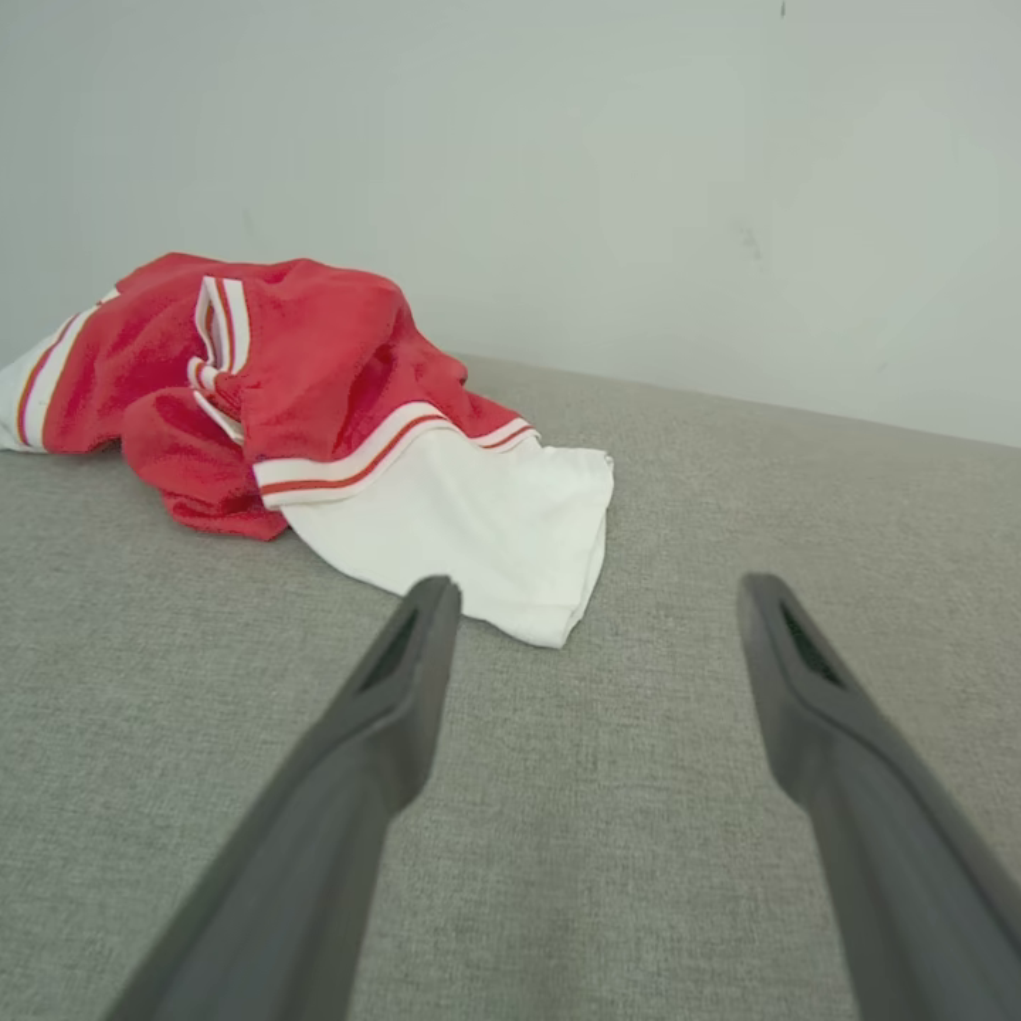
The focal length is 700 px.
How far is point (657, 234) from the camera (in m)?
0.61
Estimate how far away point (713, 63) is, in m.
0.54
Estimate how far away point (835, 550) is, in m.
0.31
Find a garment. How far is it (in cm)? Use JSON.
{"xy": [294, 416], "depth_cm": 25.6}
